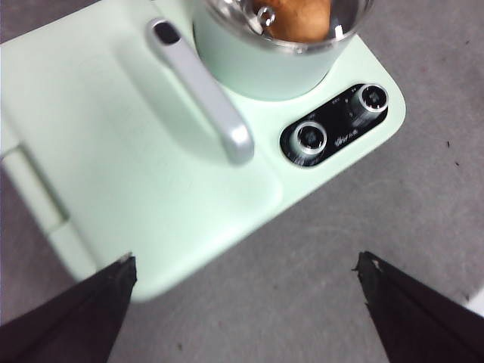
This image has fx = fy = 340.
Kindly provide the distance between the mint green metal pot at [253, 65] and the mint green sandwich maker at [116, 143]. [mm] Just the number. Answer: 134
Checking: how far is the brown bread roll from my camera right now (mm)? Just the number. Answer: 292
